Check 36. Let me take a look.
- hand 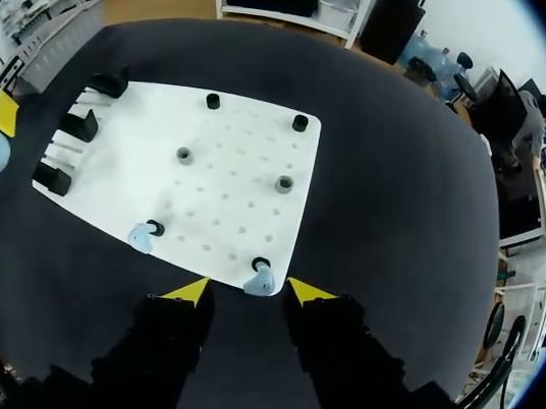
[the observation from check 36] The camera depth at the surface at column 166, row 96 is 0.18 metres.
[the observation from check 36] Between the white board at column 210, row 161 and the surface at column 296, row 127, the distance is 0.08 metres.
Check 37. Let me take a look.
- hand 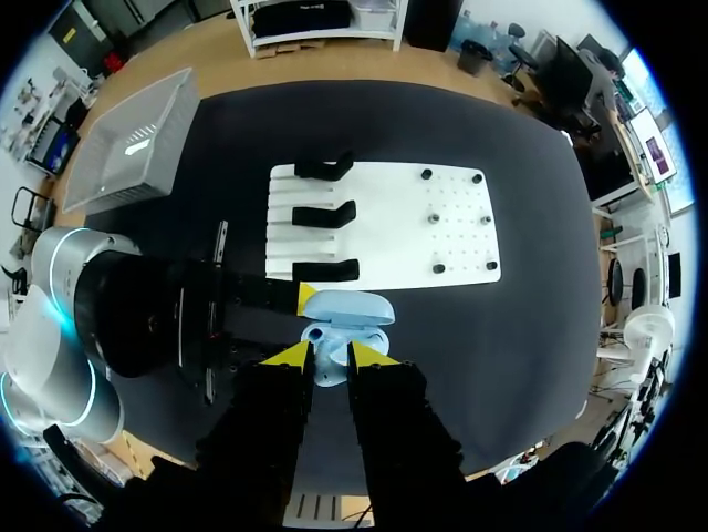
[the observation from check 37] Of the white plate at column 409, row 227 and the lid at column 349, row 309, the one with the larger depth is the white plate.
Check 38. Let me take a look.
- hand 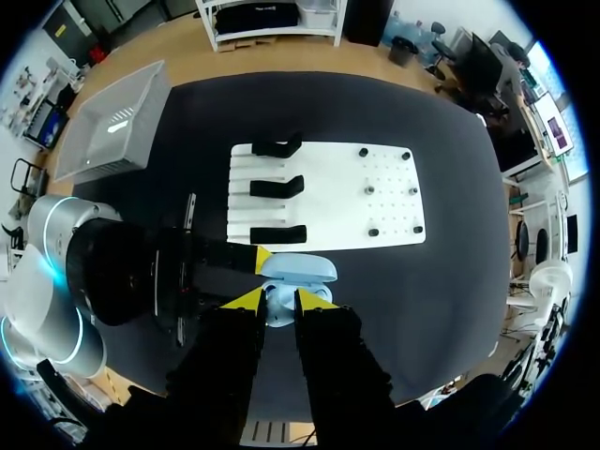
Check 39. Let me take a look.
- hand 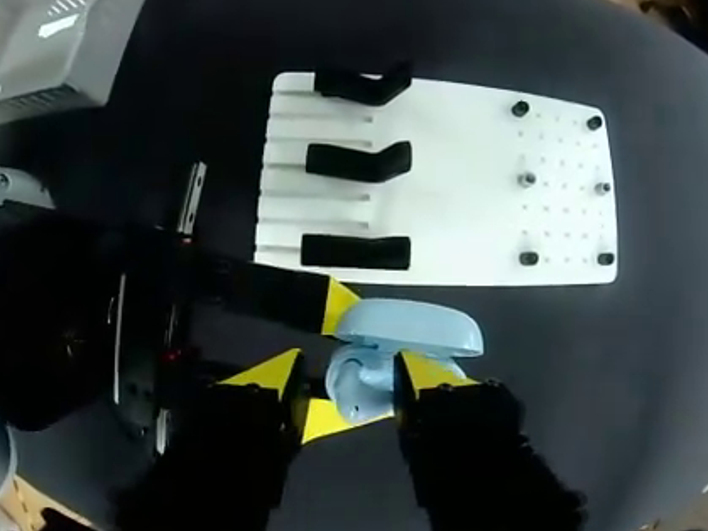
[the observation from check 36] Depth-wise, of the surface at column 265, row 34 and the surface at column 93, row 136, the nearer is the surface at column 93, row 136.
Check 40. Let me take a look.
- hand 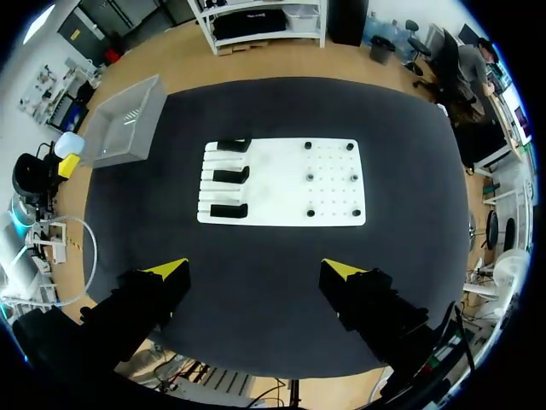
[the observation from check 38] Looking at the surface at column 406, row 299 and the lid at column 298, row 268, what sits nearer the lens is the lid at column 298, row 268.
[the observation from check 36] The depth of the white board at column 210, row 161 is 0.17 metres.
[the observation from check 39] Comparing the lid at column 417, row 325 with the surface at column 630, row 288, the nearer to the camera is the lid at column 417, row 325.
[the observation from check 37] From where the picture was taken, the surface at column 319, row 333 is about 0.12 metres away.
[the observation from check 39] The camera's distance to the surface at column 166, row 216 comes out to 0.25 metres.
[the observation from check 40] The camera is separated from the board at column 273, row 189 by 0.31 metres.
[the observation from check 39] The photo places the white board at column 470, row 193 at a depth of 0.25 metres.
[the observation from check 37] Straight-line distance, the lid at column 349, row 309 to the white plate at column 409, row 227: 0.18 metres.
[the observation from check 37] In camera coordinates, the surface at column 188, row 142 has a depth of 0.30 metres.
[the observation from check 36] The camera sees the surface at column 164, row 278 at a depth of 0.14 metres.
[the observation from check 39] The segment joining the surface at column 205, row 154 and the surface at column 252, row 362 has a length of 0.16 metres.
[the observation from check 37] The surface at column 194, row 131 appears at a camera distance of 0.30 metres.
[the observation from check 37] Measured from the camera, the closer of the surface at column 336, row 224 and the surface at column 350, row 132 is the surface at column 336, row 224.
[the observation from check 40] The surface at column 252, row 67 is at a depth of 1.32 metres.
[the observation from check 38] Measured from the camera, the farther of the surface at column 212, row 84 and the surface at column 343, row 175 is the surface at column 212, row 84.
